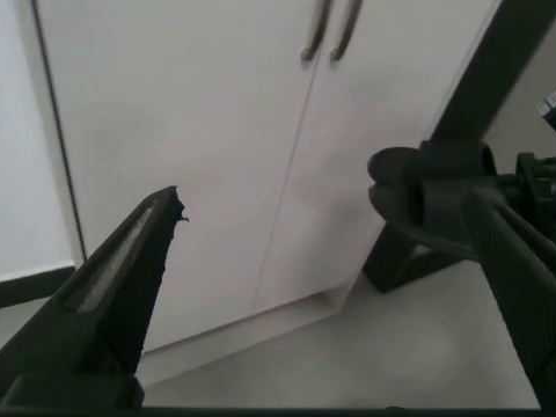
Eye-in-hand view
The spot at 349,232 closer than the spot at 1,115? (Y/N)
N
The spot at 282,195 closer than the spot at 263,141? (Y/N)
N
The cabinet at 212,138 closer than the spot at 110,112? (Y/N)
N
